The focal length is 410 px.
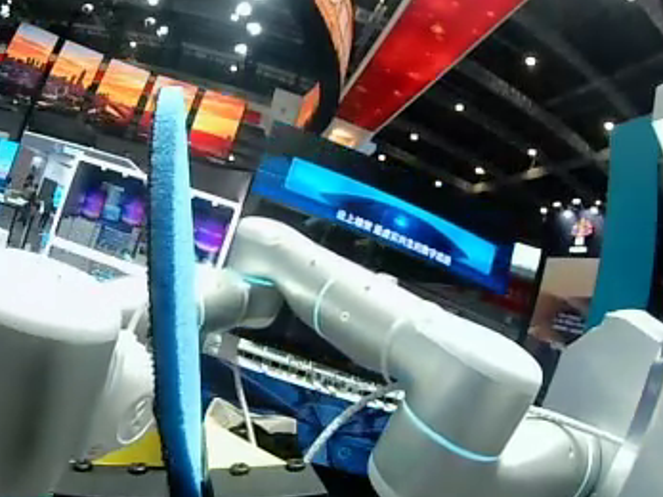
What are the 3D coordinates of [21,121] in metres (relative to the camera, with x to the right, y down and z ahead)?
(-5.033, -2.347, 5.147)

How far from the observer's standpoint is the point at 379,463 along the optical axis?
1.160 ft

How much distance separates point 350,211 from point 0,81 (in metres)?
6.843

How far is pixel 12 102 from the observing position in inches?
198.42

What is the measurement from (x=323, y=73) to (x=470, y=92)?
2.354 m

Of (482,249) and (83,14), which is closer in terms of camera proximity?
(482,249)

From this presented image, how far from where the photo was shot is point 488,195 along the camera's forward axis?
24.269 feet

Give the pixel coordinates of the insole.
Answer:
(169,396)

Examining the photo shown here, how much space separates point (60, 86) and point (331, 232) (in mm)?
6042

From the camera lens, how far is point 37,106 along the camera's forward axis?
530.4 cm

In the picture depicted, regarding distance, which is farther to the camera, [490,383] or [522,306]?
[522,306]

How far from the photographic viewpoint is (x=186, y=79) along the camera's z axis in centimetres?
632.9

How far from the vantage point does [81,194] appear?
17.833 ft

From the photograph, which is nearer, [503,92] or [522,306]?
[503,92]

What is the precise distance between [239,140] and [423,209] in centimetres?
472.2

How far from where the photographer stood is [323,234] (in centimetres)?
258.2

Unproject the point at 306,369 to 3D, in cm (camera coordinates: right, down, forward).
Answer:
(-13.5, 74.7, 244.2)

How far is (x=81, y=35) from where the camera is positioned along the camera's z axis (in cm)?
558.7
